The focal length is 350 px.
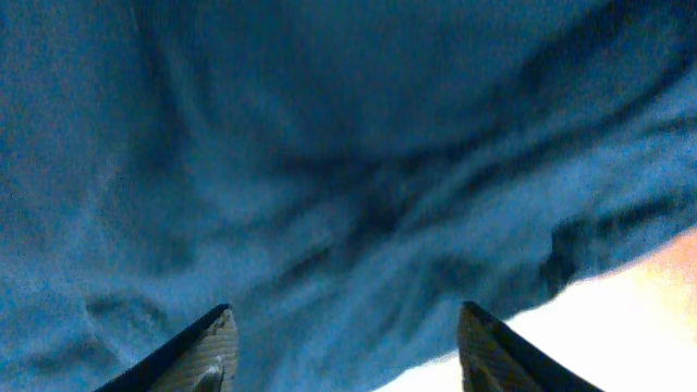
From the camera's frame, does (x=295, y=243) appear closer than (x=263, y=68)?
No

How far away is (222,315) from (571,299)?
22.5cm

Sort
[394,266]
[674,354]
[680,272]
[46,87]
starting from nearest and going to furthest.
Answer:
[46,87]
[394,266]
[680,272]
[674,354]

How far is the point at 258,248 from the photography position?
0.152 m

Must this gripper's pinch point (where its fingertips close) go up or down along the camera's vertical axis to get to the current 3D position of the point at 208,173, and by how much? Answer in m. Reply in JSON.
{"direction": "up", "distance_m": 0.043}

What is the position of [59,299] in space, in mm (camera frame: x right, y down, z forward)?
(-115, 41, 138)

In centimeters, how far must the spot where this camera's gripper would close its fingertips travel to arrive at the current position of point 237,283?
7.7

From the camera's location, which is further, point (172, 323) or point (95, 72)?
point (172, 323)

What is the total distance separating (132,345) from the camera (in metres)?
0.152

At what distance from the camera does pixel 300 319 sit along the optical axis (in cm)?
17.0

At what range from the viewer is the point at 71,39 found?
0.108 metres

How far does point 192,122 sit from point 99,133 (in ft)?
0.100

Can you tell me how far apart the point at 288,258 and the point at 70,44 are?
10.7 centimetres

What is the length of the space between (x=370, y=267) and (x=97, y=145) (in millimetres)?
121

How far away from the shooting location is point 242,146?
0.450 feet

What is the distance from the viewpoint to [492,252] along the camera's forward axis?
0.191 meters

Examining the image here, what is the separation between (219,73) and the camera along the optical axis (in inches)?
4.87

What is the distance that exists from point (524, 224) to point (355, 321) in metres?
0.104

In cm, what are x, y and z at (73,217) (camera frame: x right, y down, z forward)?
(-10.1, 0.7, 12.8)

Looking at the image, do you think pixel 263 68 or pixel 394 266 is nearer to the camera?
pixel 263 68

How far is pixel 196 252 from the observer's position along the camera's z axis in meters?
0.146

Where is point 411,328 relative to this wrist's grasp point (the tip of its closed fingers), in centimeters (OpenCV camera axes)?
(3.4, 3.8, 9.6)

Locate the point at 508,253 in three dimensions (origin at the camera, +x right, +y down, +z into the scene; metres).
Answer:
(0.087, 0.031, 0.194)

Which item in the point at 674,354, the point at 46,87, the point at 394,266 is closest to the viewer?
the point at 46,87

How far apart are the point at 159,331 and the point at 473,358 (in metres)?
0.134

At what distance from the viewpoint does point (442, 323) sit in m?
0.197

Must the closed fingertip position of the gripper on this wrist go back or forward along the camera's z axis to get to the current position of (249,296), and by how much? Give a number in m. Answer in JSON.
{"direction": "forward", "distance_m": 0.064}
